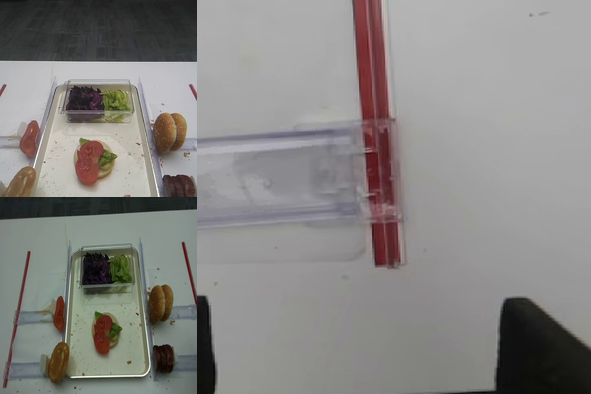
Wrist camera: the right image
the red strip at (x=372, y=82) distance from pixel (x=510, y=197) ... 7 cm
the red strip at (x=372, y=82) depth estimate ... 21 cm
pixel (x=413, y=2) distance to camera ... 20 cm
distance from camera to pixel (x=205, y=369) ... 11 cm
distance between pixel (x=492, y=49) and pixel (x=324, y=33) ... 6 cm
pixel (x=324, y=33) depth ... 20 cm
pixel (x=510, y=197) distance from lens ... 22 cm
